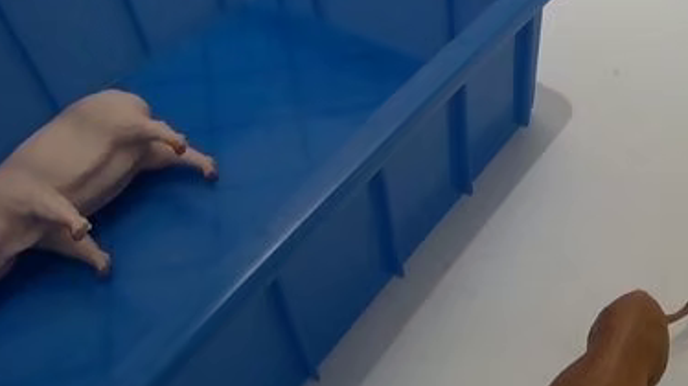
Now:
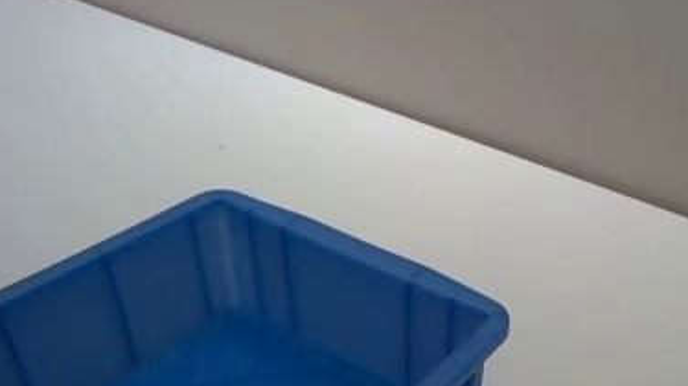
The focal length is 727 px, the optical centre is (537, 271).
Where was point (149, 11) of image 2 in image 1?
out of view
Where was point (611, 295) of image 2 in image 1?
out of view
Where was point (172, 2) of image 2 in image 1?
out of view
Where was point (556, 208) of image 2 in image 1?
out of view
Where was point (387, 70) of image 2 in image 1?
out of view
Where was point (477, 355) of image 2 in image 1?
out of view
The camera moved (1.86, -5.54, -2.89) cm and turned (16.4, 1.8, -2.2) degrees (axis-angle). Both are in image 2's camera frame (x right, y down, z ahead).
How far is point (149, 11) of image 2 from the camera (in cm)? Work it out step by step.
Match in image 1: out of view, so can't triangulate
Depth ≈ 74.5 cm
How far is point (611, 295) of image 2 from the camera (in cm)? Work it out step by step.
Match in image 1: out of view, so can't triangulate
Depth ≈ 45.6 cm
